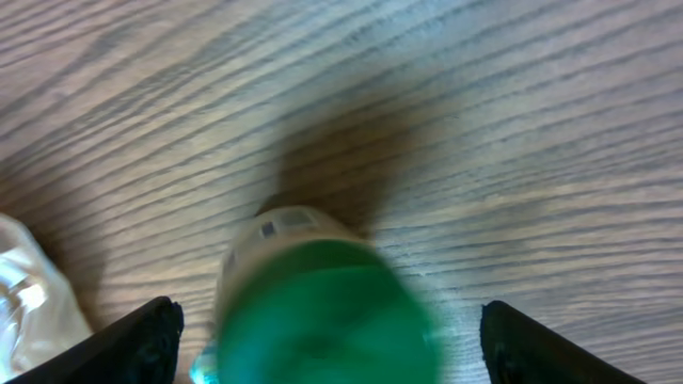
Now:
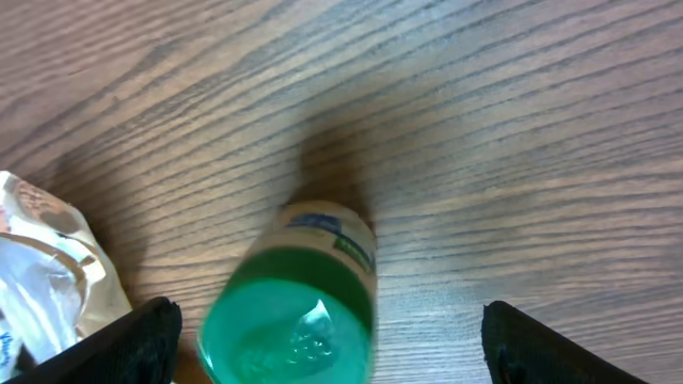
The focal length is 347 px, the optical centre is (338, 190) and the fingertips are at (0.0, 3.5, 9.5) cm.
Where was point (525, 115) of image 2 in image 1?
[533, 111]
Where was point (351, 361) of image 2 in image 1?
out of view
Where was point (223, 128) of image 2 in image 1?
[185, 128]
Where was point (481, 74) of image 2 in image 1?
[482, 62]
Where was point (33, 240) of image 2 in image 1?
out of view
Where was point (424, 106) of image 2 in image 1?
[415, 101]
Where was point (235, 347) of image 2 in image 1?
out of view
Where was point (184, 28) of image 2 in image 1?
[134, 11]
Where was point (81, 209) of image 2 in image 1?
[26, 222]
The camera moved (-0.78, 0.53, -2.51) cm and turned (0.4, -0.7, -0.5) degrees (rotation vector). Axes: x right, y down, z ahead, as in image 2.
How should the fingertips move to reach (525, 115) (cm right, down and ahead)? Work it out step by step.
Match in image 1: (533, 111)
Lens distortion: small
Corrected for the turn = (533, 111) rotated by (-0.4, 0.7, 0.5) degrees = (539, 115)
Parallax in x = 539 - 525 = 14 px
Pixels from centre = 539 - 338 = 201 px
Depth = (focal length * move right - pixels from centre * move ahead) / parallax = (347 * (-0.78) - 201 * (-2.51)) / 14 = (-270.66 - (-504.51)) / 14 = 233.85 / 14 = 16.7 cm
Right of the camera = (x - centre x) * depth / focal length = (525 - 338) * 16.7 / 347 = 9.0 cm
Down from the camera = (y - centre y) * depth / focal length = (115 - 190) * 16.7 / 347 = -3.6 cm
Offset = (right, down, depth) - fingertips = (9.0, -3.6, 16.7) - (0.0, 3.5, 9.5) = (9.0, -7.1, 7.2) cm
Between the fingers? no
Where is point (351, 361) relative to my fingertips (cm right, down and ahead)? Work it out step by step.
Match in image 1: out of view, so can't triangulate
Estimated depth ≈ 10.2 cm
Right of the camera = (x - centre x) * depth / focal length = (351 - 338) * 10.2 / 347 = 0.4 cm
Down from the camera = (y - centre y) * depth / focal length = (361 - 190) * 10.2 / 347 = 5.0 cm
Offset = (right, down, depth) - fingertips = (0.4, 5.0, 10.2) - (0.0, 3.5, 9.5) = (0.4, 1.5, 0.7) cm
Between the fingers? maybe
